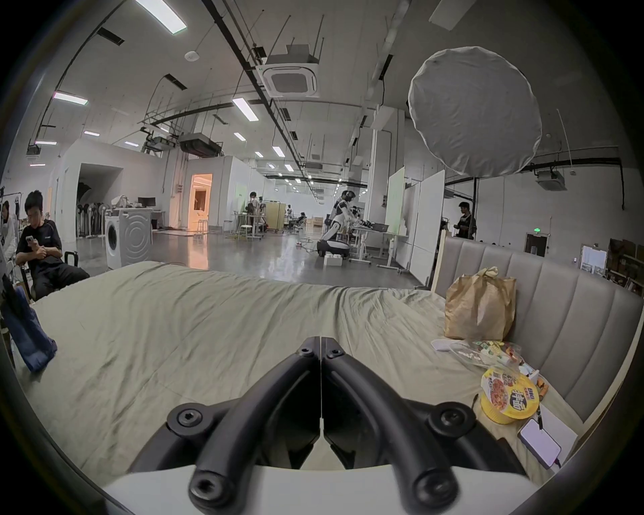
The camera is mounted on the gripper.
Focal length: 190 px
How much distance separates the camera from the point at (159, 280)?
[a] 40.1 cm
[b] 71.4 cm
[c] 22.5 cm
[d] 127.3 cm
[b]
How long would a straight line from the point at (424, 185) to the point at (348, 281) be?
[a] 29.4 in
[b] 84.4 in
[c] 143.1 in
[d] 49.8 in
[b]
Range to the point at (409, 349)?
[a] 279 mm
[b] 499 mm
[b]
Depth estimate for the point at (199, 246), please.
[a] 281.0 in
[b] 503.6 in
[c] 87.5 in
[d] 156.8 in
[d]
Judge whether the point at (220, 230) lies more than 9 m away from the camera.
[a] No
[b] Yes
[a]
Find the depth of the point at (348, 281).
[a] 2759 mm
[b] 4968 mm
[a]
